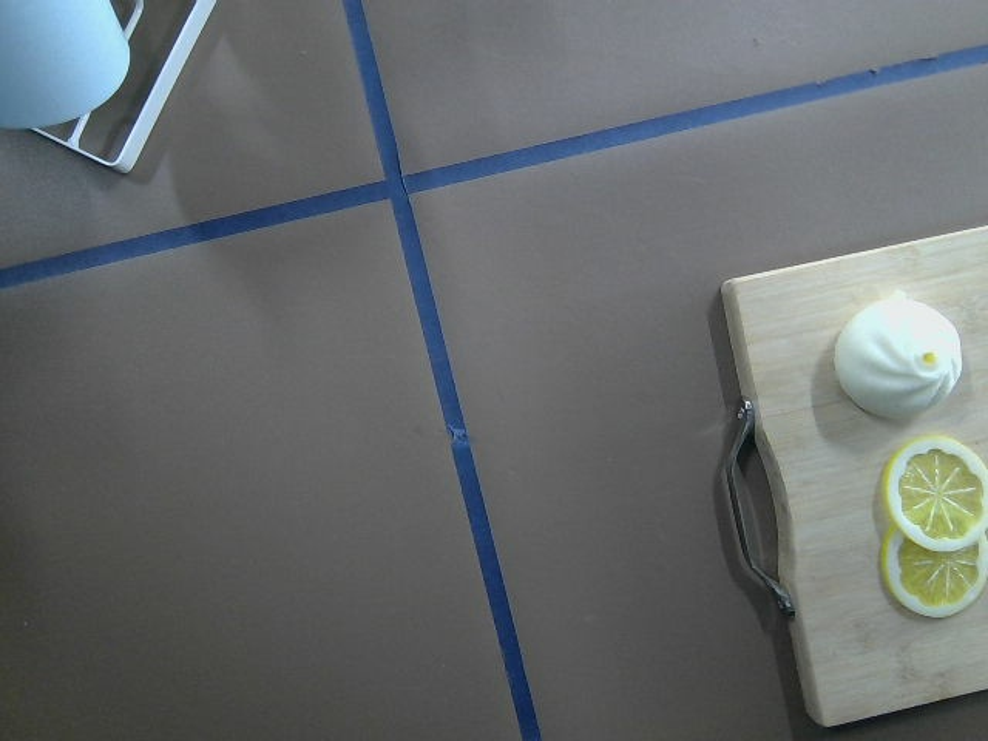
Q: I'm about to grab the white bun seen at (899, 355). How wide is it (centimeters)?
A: 5.9 cm
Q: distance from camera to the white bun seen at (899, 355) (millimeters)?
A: 340 mm
